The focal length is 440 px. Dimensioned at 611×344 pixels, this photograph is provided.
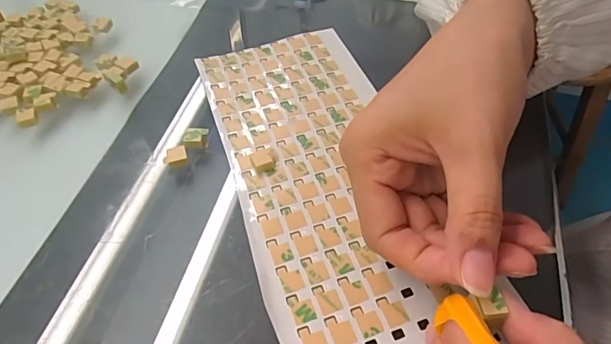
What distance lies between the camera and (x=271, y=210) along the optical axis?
0.714 feet

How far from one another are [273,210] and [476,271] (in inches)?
3.93

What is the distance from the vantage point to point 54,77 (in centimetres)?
27.1

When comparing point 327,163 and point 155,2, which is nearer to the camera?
point 327,163

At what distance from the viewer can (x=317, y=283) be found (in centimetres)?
19.4

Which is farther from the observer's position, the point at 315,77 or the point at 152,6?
the point at 152,6

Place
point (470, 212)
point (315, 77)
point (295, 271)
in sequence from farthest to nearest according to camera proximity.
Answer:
point (315, 77) → point (295, 271) → point (470, 212)

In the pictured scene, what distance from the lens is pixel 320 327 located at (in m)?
0.18

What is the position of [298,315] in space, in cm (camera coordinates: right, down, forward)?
(-0.3, 6.1, 18.5)

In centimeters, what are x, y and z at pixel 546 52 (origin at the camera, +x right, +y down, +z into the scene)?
(11.5, -5.7, 21.0)

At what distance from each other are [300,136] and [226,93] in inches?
2.34

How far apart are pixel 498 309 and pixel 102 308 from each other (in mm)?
919

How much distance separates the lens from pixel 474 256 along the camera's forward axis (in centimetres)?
15.4

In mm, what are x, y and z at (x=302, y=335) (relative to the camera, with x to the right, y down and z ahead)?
(-1, 67, 180)

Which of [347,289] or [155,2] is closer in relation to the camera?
[347,289]

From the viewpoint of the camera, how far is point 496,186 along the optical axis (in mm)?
156

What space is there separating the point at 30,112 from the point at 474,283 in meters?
0.25

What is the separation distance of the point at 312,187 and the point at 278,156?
27 millimetres

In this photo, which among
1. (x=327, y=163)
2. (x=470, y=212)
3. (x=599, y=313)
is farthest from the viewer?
(x=599, y=313)

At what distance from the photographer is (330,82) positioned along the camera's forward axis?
0.908ft

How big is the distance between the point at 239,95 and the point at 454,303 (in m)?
0.17

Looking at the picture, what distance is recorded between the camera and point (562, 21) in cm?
20.9

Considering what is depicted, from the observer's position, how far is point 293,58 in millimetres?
290
